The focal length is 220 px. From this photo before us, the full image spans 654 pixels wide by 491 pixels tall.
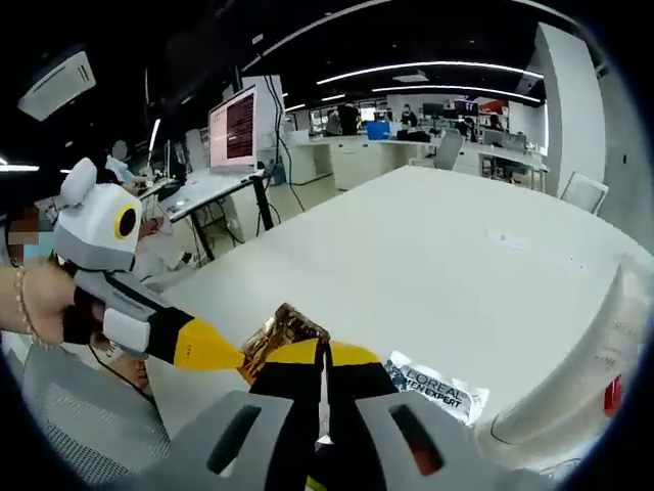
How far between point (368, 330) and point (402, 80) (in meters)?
5.99

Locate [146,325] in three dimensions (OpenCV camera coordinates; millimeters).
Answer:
(-105, 47, 89)

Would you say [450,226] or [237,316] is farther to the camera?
[450,226]

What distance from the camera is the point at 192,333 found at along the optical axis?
0.350 feet

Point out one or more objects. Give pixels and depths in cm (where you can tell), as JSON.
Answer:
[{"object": "table", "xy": [429, 256], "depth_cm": 34.0}, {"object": "white tube", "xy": [572, 378]}]

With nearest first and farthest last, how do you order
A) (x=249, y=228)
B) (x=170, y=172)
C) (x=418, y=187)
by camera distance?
(x=418, y=187)
(x=170, y=172)
(x=249, y=228)

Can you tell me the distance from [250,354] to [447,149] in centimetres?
216.2

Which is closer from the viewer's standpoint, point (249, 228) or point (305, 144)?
point (249, 228)

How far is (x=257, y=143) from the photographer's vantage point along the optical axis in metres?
0.48

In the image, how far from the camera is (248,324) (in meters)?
0.27

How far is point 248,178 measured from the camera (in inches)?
19.29

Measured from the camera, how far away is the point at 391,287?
0.961ft

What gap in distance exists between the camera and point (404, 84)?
409.2 centimetres

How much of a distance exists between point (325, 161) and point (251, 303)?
144.37 inches

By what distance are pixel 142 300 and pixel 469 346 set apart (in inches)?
12.69

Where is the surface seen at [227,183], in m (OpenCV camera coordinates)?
(-0.240, -0.156, 0.483)

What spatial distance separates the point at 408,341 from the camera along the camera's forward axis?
214 millimetres

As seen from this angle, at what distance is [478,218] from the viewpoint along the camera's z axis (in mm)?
427
